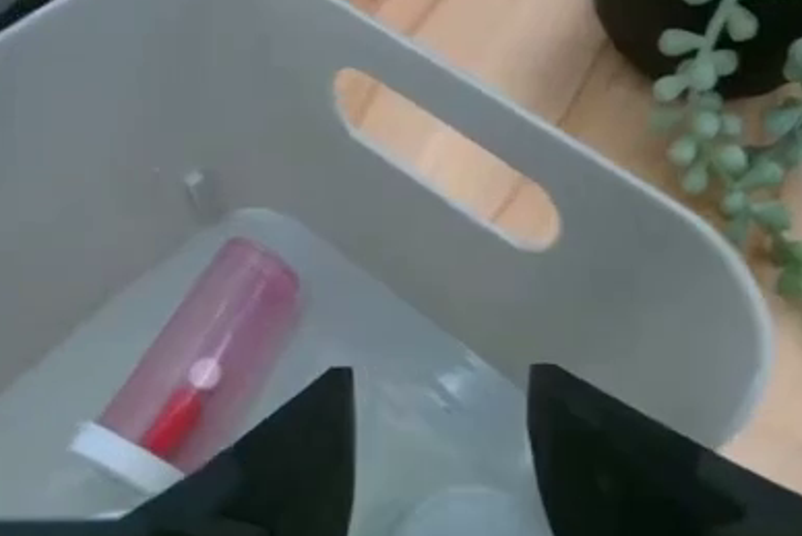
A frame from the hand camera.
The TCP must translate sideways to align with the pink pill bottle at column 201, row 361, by six centimetres to the left.
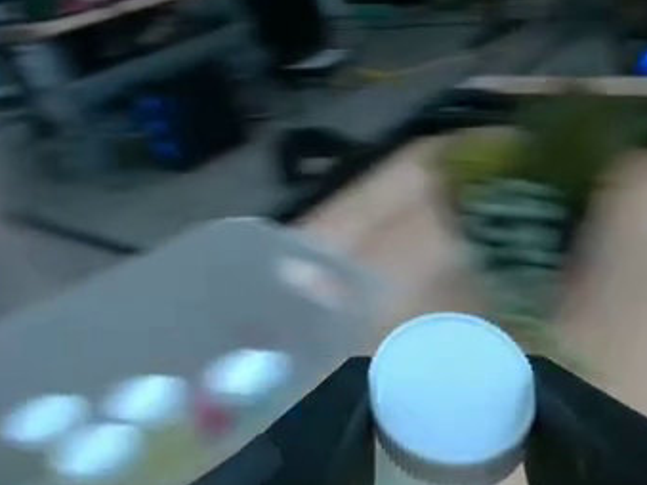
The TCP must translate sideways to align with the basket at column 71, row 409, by fifteen centimetres to the left.
